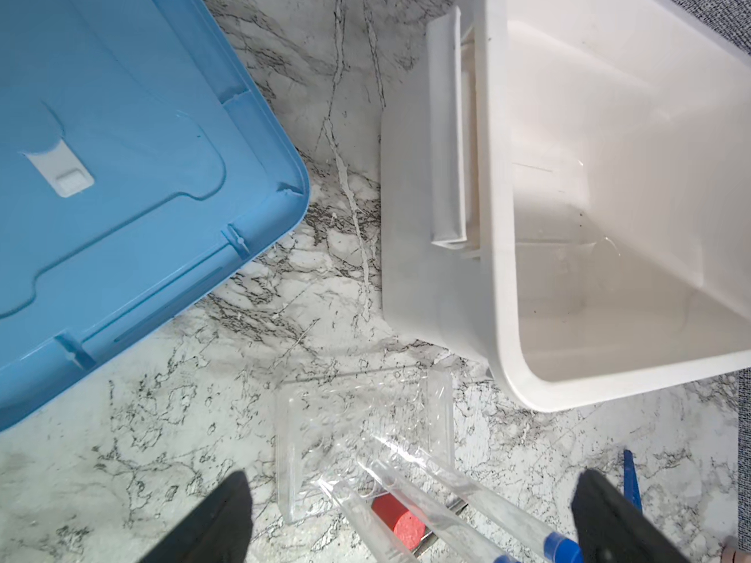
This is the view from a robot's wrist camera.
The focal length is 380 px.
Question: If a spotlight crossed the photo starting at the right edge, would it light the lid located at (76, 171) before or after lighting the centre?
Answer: After

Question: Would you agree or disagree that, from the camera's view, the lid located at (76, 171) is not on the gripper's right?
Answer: Agree

